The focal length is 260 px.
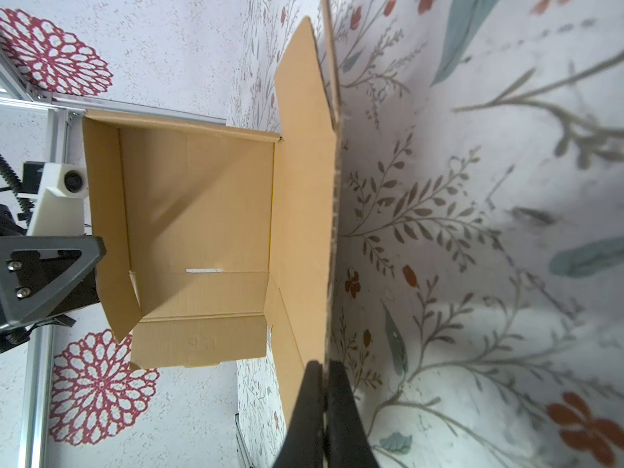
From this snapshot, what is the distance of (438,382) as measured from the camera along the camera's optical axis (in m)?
0.103

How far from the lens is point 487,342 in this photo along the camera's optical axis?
8.4 cm

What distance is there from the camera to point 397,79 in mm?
117

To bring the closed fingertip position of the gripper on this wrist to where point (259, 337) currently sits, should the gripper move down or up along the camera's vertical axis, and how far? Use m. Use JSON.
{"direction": "down", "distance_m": 0.067}

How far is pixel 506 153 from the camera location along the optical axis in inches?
2.99

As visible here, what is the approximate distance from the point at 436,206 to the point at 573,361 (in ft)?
0.189

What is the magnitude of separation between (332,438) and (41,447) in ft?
2.571

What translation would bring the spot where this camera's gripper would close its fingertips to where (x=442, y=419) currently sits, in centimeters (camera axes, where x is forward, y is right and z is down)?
(0.6, 4.6, 2.0)

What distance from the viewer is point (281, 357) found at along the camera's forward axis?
0.240 meters

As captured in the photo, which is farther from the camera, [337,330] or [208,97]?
[208,97]

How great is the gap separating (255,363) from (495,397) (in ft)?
1.350

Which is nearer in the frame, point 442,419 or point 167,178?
point 442,419

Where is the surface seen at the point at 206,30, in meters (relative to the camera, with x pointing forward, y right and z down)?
(0.515, -0.205, -0.370)

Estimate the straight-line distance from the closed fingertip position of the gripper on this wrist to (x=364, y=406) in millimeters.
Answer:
76

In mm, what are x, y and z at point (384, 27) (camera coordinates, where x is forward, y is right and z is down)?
(123, 35, -93)

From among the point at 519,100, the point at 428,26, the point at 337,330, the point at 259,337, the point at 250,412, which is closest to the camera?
the point at 519,100

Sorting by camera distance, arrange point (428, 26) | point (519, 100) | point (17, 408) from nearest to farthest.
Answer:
1. point (519, 100)
2. point (428, 26)
3. point (17, 408)

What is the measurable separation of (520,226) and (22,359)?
0.834 metres

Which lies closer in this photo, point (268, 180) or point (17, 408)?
point (268, 180)

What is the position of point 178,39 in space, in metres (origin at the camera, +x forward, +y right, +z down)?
(0.530, -0.265, -0.361)

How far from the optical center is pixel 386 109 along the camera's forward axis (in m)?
0.125

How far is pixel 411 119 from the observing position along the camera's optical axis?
11.0cm

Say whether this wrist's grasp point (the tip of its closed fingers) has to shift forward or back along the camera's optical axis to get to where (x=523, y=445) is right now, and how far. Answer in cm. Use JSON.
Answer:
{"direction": "back", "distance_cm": 2.0}

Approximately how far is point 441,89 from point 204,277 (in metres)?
0.287

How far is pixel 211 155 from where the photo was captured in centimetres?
27.1

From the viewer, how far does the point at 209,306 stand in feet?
1.025

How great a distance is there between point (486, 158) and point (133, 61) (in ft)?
2.390
